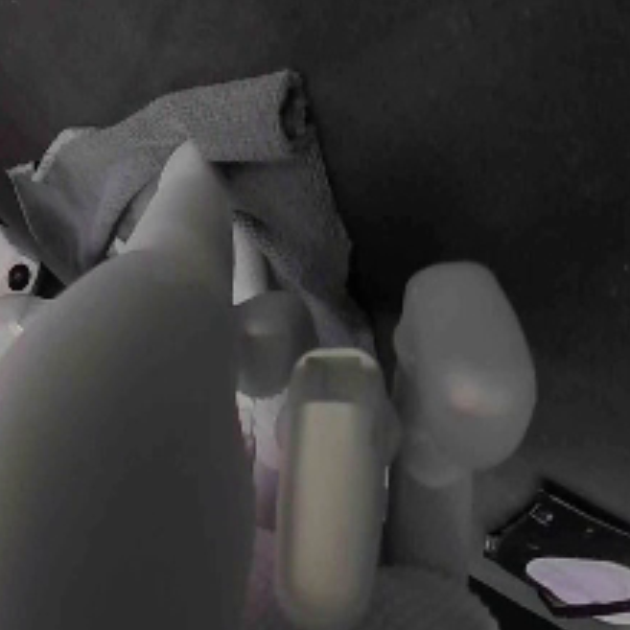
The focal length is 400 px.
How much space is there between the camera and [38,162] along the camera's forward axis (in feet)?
0.67

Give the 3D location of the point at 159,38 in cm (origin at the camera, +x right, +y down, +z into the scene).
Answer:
(-3.9, -6.3, 9.3)

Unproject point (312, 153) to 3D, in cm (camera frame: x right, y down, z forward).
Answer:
(0.0, -3.3, 10.0)

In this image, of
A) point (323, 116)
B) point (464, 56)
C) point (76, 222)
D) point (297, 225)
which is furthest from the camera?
point (76, 222)

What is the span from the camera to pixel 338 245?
12.1 cm

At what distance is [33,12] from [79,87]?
1.23 inches

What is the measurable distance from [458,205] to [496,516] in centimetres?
19.1

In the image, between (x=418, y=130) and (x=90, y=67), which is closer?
(x=418, y=130)

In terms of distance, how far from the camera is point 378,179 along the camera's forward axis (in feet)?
0.32

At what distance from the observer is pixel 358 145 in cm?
9.4

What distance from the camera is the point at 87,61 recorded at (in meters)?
0.11

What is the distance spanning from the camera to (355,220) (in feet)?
0.37

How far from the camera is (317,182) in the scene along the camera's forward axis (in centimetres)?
10.6

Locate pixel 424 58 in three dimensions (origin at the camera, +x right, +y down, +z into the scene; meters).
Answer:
(0.023, -0.038, 0.071)

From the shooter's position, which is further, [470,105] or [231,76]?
[231,76]

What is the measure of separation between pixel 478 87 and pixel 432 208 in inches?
1.19

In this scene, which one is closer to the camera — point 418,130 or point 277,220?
point 418,130

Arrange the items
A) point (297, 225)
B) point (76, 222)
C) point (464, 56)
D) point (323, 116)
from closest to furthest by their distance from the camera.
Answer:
point (464, 56), point (323, 116), point (297, 225), point (76, 222)

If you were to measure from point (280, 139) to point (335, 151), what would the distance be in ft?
0.05

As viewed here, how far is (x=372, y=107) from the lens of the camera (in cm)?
8.4

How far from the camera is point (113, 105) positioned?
0.12 metres

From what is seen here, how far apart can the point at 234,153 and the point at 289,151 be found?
18 mm

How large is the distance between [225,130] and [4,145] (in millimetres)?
239
